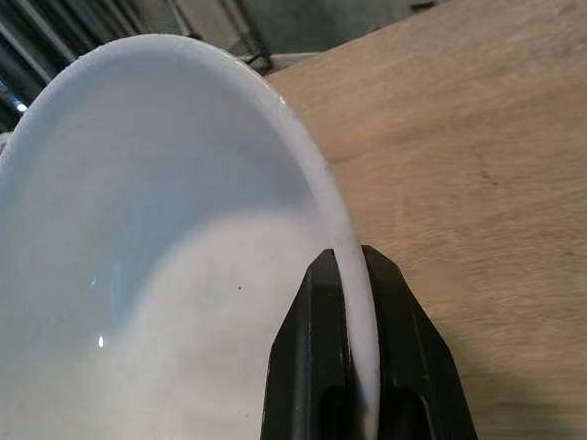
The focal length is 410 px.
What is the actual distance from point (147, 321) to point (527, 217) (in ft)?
0.524

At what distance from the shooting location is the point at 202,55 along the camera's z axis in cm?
8.7

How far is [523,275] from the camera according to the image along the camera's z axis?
6.04 inches

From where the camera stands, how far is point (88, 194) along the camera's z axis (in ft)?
0.469

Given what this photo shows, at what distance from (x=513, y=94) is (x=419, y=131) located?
0.193 feet

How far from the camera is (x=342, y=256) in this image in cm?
7.2

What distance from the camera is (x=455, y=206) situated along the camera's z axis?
19.6 cm

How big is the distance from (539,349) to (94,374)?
0.500 feet

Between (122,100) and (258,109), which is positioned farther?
(122,100)

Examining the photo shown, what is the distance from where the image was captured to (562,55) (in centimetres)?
24.7

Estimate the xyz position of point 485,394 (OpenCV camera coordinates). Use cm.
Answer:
(6.2, 5.7, 13.1)

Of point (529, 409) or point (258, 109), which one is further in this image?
point (529, 409)

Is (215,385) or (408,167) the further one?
(408,167)

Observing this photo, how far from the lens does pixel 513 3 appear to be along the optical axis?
13.15 inches

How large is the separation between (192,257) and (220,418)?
5.3 cm

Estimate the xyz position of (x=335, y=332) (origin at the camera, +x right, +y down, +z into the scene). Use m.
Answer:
(0.007, 0.019, 0.068)

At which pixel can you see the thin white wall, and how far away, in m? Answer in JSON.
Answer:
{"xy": [354, 305], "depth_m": 0.070}

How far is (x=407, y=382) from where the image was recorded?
0.063m
